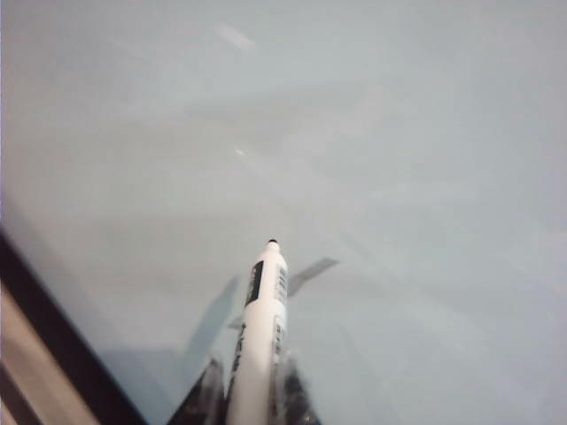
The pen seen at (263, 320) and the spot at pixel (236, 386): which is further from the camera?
The pen seen at (263, 320)
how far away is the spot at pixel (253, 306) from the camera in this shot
13 centimeters
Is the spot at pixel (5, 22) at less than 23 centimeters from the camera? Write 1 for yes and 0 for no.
0
